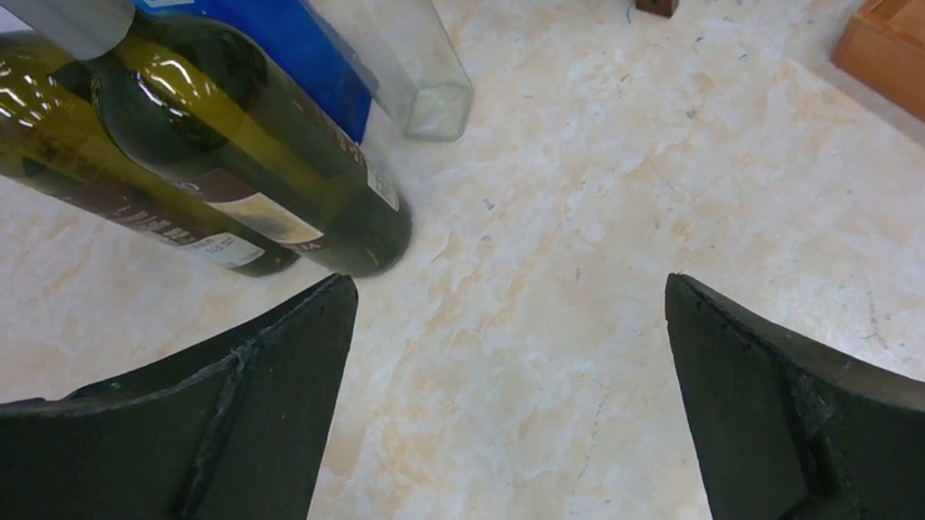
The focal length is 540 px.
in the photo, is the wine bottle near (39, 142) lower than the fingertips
No.

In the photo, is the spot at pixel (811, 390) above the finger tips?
No.

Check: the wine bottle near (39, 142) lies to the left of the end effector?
Yes.

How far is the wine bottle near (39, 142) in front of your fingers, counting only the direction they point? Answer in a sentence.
The wine bottle near (39, 142) lies ahead of the gripper tips, along the gripper axis, by 102 millimetres.

